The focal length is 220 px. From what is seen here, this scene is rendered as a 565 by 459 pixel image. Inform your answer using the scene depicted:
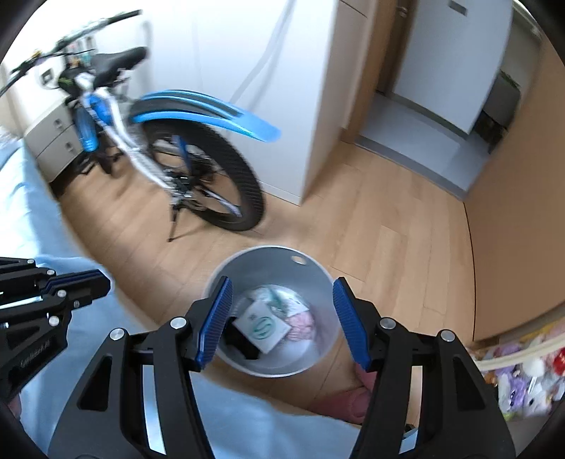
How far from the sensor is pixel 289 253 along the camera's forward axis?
386 millimetres

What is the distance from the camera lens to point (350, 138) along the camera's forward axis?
1.04 m

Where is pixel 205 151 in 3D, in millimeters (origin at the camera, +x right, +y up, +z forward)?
(-155, 152, 402)

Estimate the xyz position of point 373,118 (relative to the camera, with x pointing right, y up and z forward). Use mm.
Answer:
(638, 760, 1292)

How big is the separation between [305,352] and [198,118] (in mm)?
561

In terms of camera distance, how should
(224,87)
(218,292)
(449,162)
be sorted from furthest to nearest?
(449,162) → (224,87) → (218,292)

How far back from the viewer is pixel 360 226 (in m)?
0.76

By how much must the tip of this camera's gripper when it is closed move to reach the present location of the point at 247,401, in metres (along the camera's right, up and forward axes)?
(-0.039, -0.154, 0.050)

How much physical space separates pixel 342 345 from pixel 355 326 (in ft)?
1.83

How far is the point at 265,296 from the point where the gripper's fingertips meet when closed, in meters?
0.46

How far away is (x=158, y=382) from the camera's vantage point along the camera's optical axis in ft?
0.14

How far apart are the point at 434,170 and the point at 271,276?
3.801 feet

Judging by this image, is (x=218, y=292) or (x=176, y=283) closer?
(x=218, y=292)

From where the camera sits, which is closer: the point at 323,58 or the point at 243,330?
the point at 323,58

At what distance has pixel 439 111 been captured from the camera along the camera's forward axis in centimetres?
145.1

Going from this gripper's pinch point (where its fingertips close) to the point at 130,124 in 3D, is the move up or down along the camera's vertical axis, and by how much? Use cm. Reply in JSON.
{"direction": "up", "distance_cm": 26.0}

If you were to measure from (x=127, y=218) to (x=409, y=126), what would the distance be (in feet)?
6.08

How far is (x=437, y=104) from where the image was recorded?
1412 millimetres

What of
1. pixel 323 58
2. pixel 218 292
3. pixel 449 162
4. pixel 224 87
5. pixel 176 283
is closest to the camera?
pixel 218 292

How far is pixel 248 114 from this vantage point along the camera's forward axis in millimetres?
281

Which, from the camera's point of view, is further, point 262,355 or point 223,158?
point 262,355

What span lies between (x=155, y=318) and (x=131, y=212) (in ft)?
1.49

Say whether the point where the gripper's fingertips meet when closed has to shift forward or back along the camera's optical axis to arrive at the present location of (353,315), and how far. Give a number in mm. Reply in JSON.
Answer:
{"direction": "back", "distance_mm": 46}

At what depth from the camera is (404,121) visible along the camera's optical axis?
1.36 m

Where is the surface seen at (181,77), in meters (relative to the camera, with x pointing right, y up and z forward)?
(-0.335, 0.499, 0.542)

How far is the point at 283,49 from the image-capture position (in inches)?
14.98

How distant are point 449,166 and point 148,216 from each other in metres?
1.72
